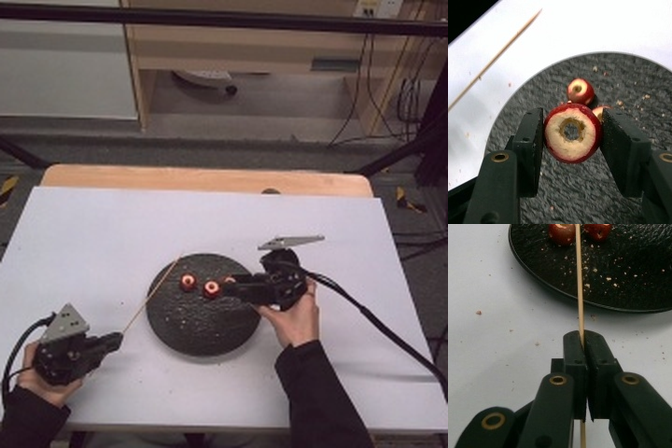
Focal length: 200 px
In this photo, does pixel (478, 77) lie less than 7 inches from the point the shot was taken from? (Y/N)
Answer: N
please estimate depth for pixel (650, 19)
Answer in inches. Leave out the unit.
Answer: 10.3
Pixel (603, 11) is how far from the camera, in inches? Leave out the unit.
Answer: 12.1
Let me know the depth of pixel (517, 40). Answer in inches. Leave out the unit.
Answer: 14.1
